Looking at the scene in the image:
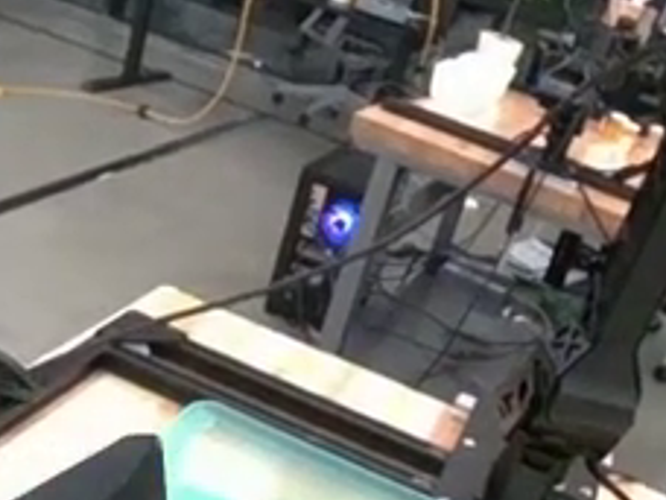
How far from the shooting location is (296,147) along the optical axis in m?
5.132

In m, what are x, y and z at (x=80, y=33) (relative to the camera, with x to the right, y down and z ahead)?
(-1.488, -1.264, 5.632)

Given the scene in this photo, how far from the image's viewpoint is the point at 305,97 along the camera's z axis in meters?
5.231

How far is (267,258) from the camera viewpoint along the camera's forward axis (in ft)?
11.835

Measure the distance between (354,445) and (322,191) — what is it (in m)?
2.272

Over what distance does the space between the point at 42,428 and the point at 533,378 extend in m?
0.375

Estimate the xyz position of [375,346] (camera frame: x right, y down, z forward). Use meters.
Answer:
(0.126, 0.291, 2.826)

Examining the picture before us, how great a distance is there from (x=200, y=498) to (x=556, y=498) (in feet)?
0.942

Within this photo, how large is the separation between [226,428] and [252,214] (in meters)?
3.339

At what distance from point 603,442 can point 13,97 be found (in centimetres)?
429.5

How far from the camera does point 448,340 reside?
118.44 inches

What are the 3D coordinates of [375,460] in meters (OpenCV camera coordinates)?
(0.036, 0.179, 0.797)

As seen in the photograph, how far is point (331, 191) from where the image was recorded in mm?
3048

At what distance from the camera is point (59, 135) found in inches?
166.32

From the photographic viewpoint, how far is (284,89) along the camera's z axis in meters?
5.290

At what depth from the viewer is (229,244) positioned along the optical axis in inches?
142.99

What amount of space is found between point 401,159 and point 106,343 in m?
1.378

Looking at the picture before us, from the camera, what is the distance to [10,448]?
678 millimetres
